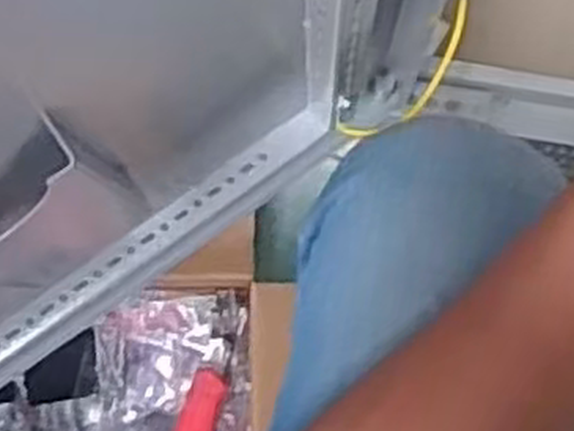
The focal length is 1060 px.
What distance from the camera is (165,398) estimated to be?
852 mm

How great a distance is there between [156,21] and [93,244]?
192mm

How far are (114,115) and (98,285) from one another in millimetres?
179

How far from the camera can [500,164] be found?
0.440m

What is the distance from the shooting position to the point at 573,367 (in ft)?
1.218

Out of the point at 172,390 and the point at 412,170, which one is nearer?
the point at 412,170

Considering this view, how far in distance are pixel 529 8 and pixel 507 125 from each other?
1.016 feet

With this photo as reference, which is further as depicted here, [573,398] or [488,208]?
[488,208]

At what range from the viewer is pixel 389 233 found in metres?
0.434

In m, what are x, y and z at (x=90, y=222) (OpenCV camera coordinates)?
(-0.116, 0.004, 0.636)

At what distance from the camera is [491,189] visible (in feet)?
1.397

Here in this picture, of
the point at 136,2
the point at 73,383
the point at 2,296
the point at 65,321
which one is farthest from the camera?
the point at 73,383

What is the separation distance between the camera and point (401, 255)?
42.9cm

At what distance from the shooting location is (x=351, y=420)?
15.74 inches

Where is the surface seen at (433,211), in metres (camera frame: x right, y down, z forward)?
(0.059, -0.002, 0.422)

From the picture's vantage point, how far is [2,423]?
2.772ft

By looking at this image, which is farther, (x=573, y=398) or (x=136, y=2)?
(x=136, y=2)

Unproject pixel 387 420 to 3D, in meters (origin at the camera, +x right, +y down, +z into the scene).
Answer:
(0.037, 0.076, 0.391)

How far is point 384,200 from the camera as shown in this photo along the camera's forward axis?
0.437 meters

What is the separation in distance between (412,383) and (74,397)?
488mm

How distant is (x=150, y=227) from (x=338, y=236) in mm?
221

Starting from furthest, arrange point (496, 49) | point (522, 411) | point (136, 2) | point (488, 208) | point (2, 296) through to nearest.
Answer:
point (496, 49) → point (2, 296) → point (136, 2) → point (488, 208) → point (522, 411)

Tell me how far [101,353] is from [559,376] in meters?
0.526
